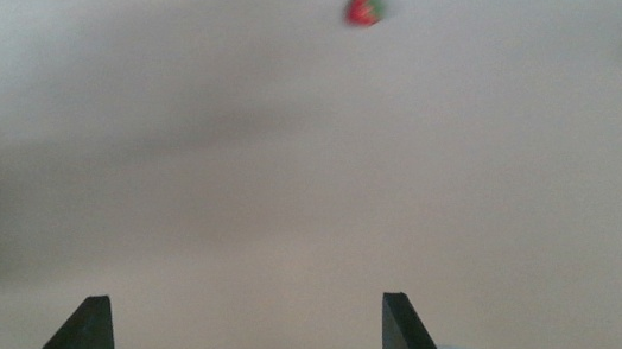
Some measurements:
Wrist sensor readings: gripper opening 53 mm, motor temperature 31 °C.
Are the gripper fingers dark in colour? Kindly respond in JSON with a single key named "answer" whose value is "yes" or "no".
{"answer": "yes"}
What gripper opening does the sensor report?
The sensor reports a gripper opening of 53 mm.
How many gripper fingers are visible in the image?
Two gripper fingers.
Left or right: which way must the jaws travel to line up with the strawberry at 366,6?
right
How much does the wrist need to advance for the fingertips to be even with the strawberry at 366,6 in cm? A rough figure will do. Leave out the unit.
30
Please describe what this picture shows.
The picture shows a plain, pale surface with a small red and green object resembling a strawberry near the top edge, and two dark gripper fingers at the bottom.
